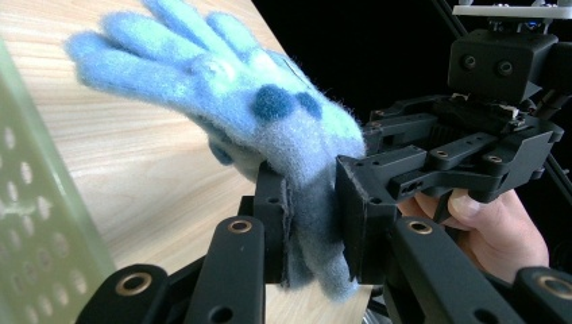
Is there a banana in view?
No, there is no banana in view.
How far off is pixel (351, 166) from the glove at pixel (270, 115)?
0.028 m
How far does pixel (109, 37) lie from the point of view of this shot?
0.084 m
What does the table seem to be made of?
Light-coloured wood
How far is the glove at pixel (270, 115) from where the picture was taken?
0.085 m
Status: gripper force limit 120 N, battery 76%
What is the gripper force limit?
120 N
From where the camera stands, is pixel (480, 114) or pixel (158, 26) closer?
Pixel (158, 26)
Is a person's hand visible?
Yes, at the right
